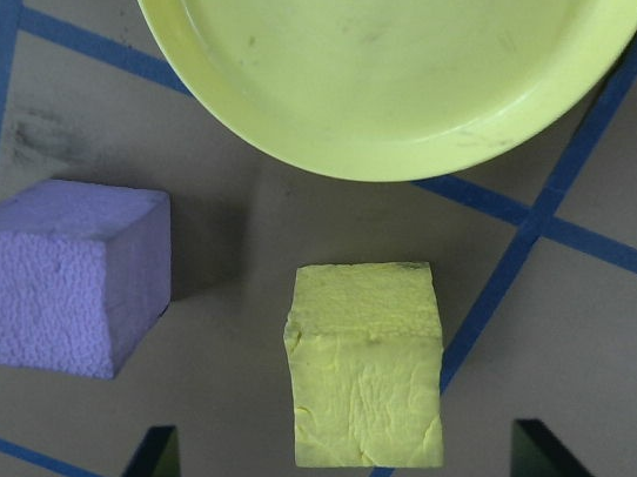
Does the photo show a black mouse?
nope
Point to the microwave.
There isn't a microwave in this view.
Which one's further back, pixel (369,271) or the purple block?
pixel (369,271)
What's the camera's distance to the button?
I can't spot any button.
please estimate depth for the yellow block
approximately 198 millimetres
